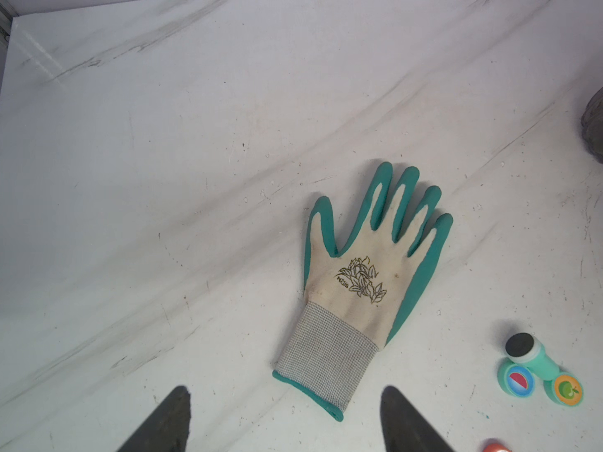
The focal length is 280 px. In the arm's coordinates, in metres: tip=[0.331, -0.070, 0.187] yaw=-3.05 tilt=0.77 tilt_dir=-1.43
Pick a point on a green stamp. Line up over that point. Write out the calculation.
Green stamp: pixel (531, 352)
Going straight down, the gripper lands at: (298, 363)
Error right in the picture ≈ 0.190 m
Error up in the picture ≈ 0.008 m
Picture right, in the arm's axes = (cos(yaw), sin(yaw)) = (cos(-3.05), sin(-3.05)) = (-0.996, -0.091)
Picture up, in the arm's axes = (-sin(yaw), cos(yaw)) = (0.091, -0.996)
Move = error right × picture right + error up × picture up = 0.190 × (-0.996, -0.091) + 0.008 × (0.091, -0.996) = (-0.189, -0.025) m
Goal = tip + move = (0.331, -0.070) + (-0.189, -0.025) = (0.142, -0.095) m
Distance to move = √((-0.189)² + (-0.025)²) = 0.191 m
Lined up already (within 0.02 m)? 0.191 ≥ 0.02, so no
